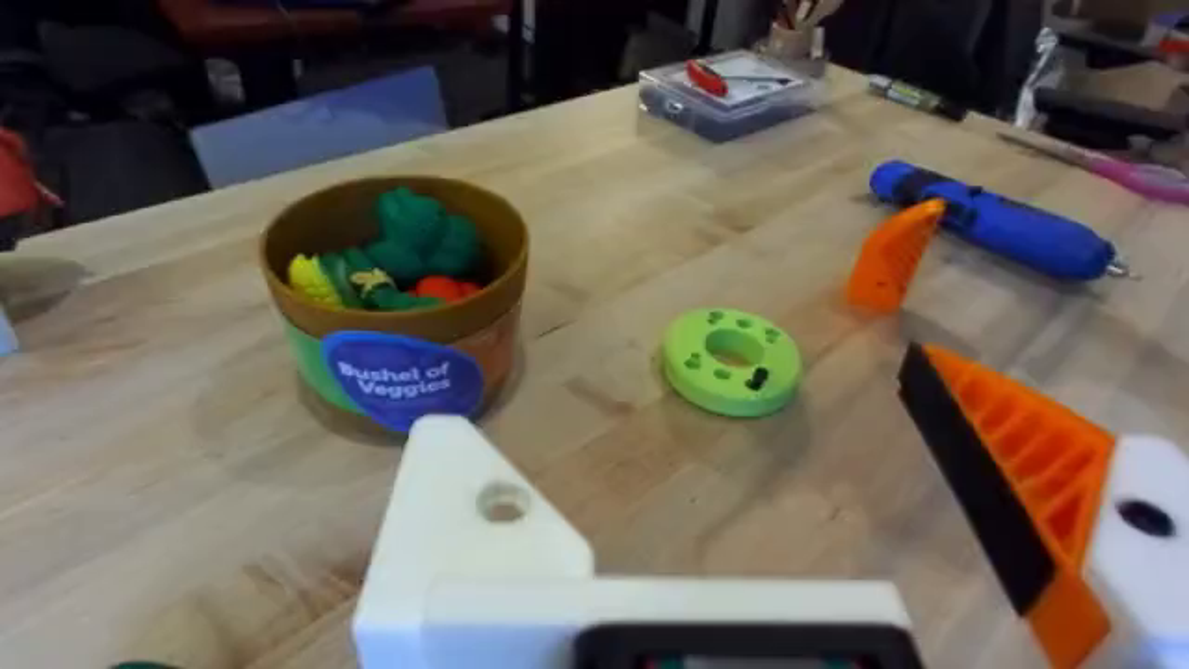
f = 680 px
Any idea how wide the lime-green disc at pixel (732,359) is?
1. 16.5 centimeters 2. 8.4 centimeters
2
